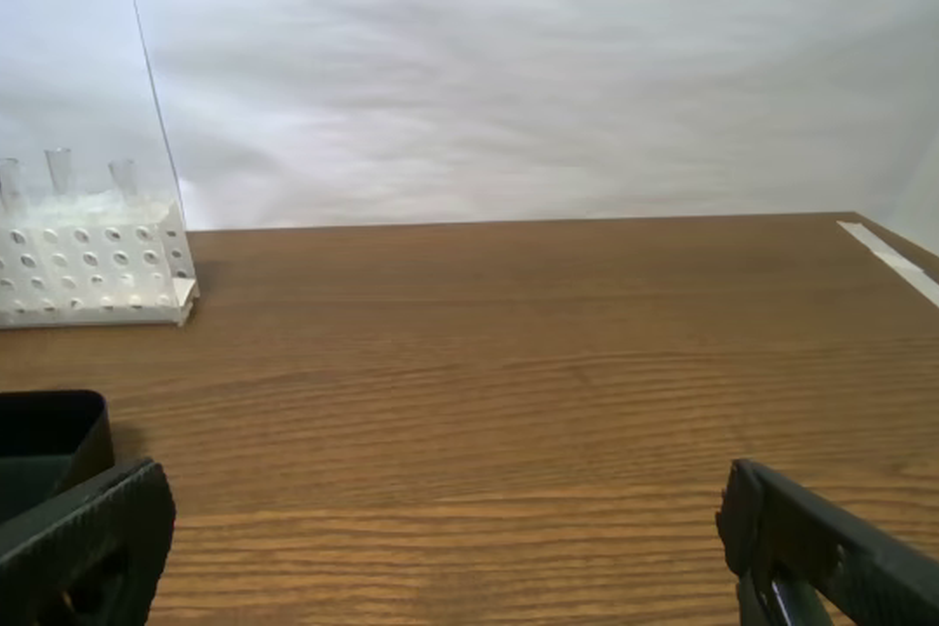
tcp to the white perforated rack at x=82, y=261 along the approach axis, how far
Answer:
290 mm
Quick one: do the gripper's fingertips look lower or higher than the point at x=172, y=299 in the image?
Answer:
Lower
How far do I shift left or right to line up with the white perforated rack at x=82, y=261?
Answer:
Left: 293 mm
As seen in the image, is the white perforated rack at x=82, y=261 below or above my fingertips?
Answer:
Above
